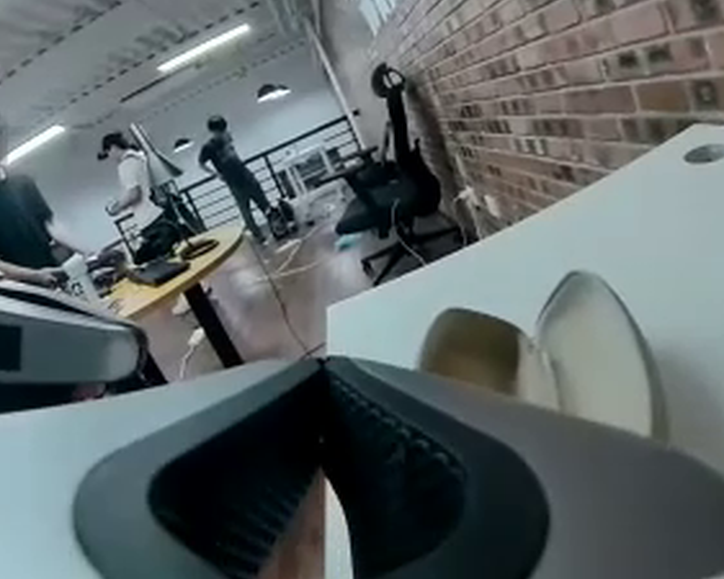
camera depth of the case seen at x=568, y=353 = 25.3 centimeters
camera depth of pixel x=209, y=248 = 124.4 centimeters
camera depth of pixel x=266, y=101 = 386.2 centimeters
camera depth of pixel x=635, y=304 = 28.5 centimeters
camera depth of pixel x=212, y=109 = 380.0 centimeters
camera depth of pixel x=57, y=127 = 333.6 centimeters
